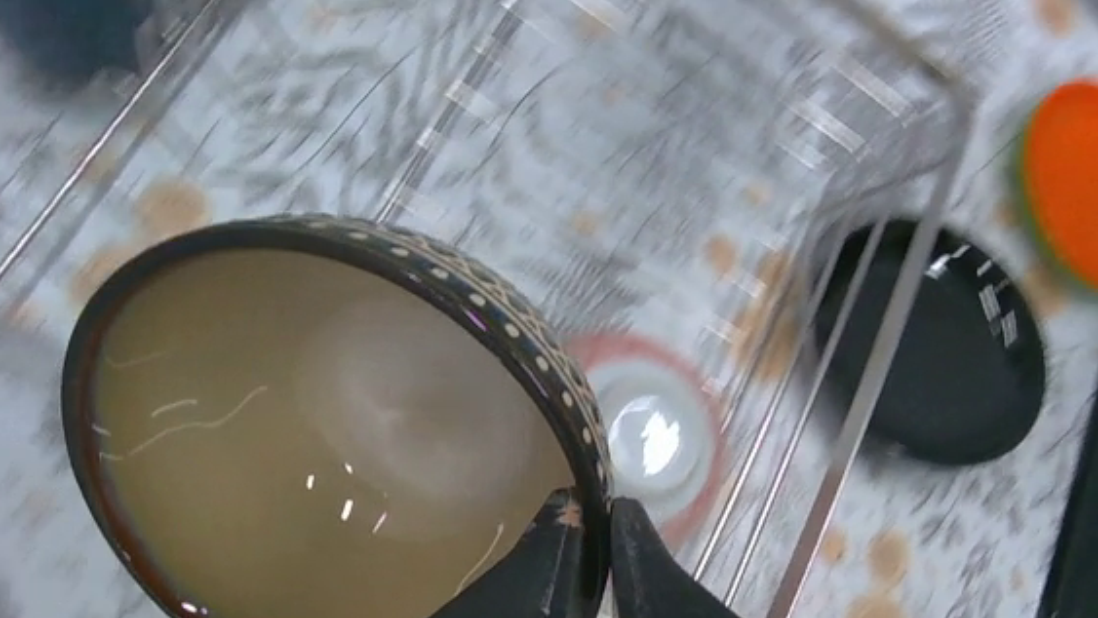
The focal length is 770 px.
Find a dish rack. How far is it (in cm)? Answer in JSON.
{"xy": [654, 129], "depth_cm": 42.4}
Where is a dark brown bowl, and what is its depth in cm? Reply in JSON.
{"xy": [482, 301], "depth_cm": 13.9}
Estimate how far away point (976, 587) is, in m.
0.46
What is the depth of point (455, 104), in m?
0.39
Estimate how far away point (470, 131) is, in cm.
38.9
